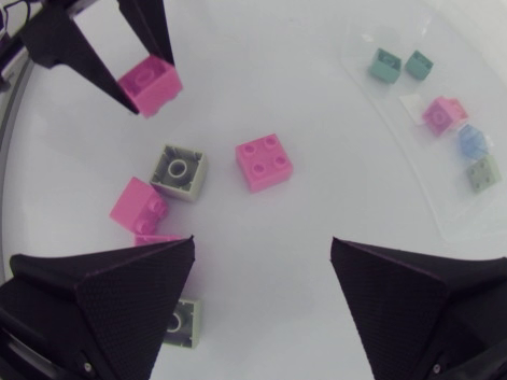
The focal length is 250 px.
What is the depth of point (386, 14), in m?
0.332
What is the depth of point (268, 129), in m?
0.201
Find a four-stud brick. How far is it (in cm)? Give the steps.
Position in the image: (264, 162)
Edges: (241, 172), (285, 152)
Size in pixels = √((285 − 241)² + (172 − 152)²) = 48 px
Physical size ≈ 3.4 cm
Distance = focal length × physical size ÷ size in pixels = 250 × 3.4 ÷ 48 = 17.7 cm
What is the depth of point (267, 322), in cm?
14.4
